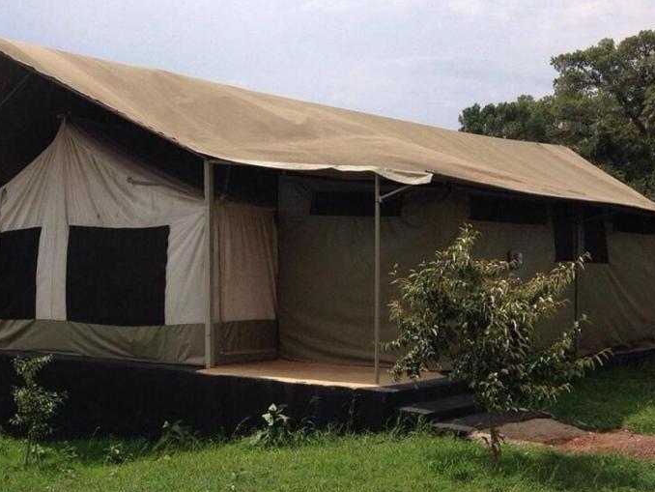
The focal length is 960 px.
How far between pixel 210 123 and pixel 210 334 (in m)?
2.52

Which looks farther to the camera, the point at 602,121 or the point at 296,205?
the point at 602,121

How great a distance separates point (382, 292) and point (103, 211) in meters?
3.38

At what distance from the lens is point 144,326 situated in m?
10.2

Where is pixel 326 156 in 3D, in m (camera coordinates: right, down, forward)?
(-0.02, -0.94, 10.15)

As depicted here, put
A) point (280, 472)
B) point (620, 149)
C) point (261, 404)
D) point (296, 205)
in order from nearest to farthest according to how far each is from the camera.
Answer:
point (280, 472) < point (261, 404) < point (296, 205) < point (620, 149)

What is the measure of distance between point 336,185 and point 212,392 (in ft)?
8.66

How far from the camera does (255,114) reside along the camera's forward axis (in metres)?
11.5

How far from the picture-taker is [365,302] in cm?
999

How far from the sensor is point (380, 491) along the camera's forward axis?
632 cm

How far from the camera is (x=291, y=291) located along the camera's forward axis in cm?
1053

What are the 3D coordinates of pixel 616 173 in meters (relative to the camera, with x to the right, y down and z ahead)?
(8.07, -2.00, 27.31)

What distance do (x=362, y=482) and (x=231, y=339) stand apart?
12.3 feet

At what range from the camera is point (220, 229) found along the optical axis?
9.90 m

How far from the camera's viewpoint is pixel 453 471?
6.67m

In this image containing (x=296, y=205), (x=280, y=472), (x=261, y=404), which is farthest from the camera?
(x=296, y=205)

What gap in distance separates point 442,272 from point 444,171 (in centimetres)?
224

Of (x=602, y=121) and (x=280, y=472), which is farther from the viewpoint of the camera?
(x=602, y=121)

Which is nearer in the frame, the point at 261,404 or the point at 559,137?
the point at 261,404

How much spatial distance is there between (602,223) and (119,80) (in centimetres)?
648

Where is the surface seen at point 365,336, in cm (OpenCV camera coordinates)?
(39, 94, 994)

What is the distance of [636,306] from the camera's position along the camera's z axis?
43.6 feet

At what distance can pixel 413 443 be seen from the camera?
297 inches
